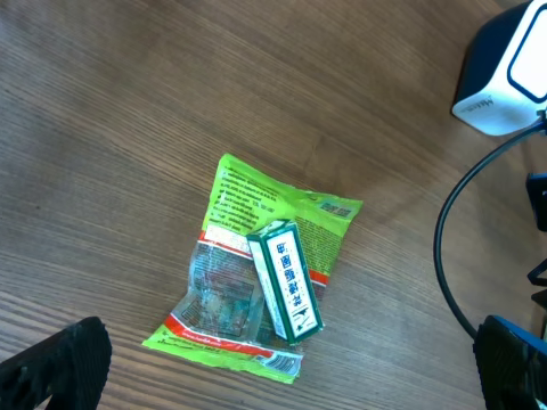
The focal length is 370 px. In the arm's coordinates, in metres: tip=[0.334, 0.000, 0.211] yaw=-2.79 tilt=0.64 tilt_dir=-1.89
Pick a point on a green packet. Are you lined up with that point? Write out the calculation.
Green packet: pixel (217, 330)
Where the gripper would land if lowered straight down: (177, 254)
Gap right in the image ≈ 0.026 m
Gap up in the image ≈ -0.056 m
Image right, in the arm's axes = (cos(yaw), sin(yaw)) = (cos(-2.79), sin(-2.79)) = (-0.939, -0.344)
Image up, in the arm's axes = (-sin(yaw), cos(yaw)) = (0.344, -0.939)
Move = gap right · image right + gap up · image up = 0.026 · (-0.939, -0.344) + (-0.056) · (0.344, -0.939) = (-0.044, 0.044) m
New position = tip + move = (0.334, 0.000) + (-0.044, 0.044) = (0.290, 0.044) m
Length of the move = √((-0.044)² + 0.044²) = 0.062 m
Lined up (within 0.02 m)? 0.062 ≥ 0.02, so no
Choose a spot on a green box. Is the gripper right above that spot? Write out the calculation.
Green box: pixel (275, 244)
Where the gripper would land if lowered straight down: (177, 254)
Gap right in the image ≈ 0.065 m
Gap up in the image ≈ 0.010 m
Image right, in the arm's axes = (cos(yaw), sin(yaw)) = (cos(-2.79), sin(-2.79)) = (-0.939, -0.344)
Image up, in the arm's axes = (-sin(yaw), cos(yaw)) = (0.344, -0.939)
Move = gap right · image right + gap up · image up = 0.065 · (-0.939, -0.344) + 0.010 · (0.344, -0.939) = (-0.058, -0.032) m
New position = tip + move = (0.334, 0.000) + (-0.058, -0.032) = (0.276, -0.032) m
Length of the move = √((-0.058)² + (-0.032)²) = 0.066 m
Lined up (within 0.02 m)? 0.066 ≥ 0.02, so no
